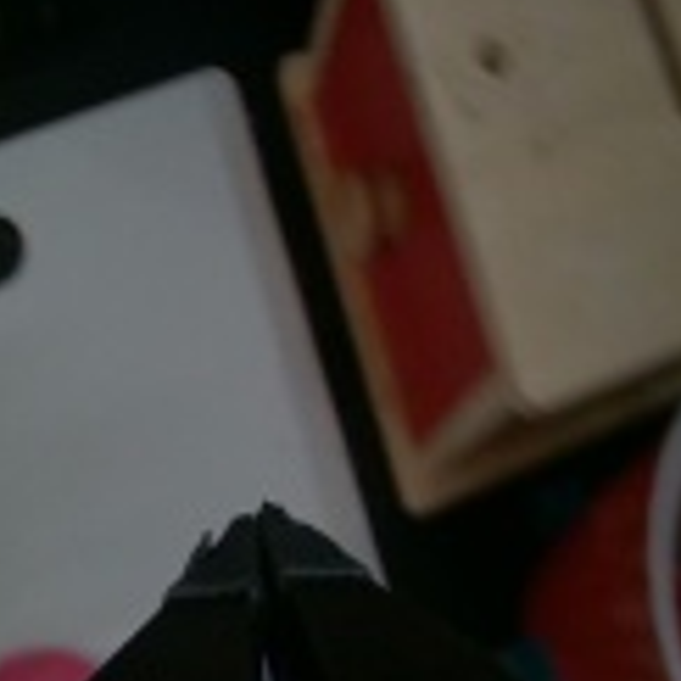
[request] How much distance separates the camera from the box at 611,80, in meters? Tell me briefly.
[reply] The range from the camera to the box at 611,80 is 0.26 meters.
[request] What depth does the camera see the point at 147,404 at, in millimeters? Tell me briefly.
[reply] Relative to the camera, the point at 147,404 sits at a depth of 317 millimeters.
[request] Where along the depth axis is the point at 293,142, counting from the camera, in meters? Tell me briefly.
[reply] The depth of the point at 293,142 is 0.36 meters.
